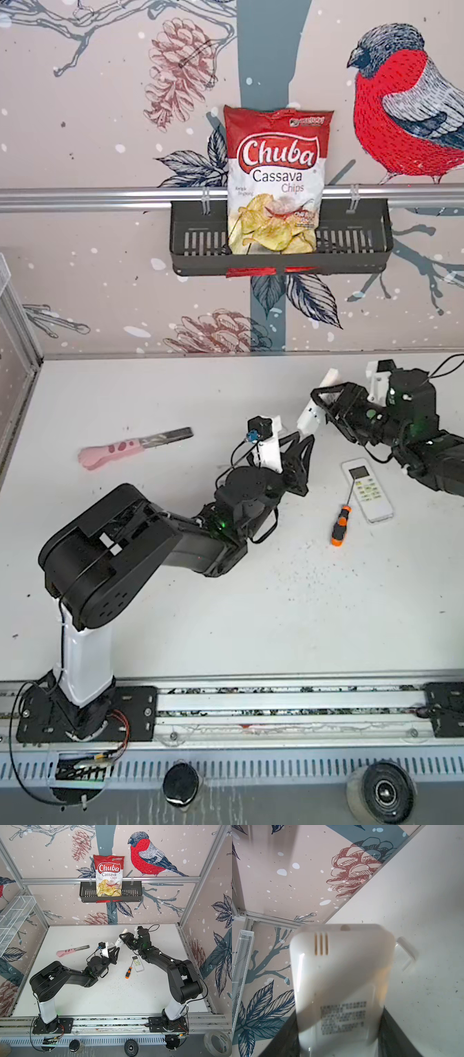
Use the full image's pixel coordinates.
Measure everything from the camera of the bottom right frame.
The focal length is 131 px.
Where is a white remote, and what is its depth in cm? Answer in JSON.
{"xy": [342, 977], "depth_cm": 6.8}
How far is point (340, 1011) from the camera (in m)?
0.07
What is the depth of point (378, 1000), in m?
0.08
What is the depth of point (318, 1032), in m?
0.08
